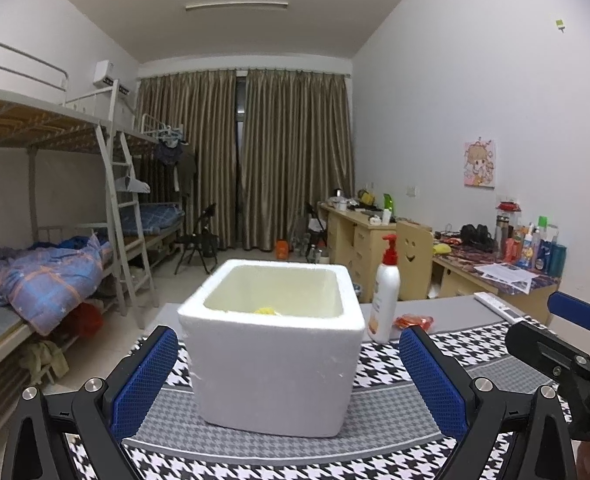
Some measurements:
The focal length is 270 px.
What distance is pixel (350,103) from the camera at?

147.1 in.

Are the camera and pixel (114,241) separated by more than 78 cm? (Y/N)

Y.

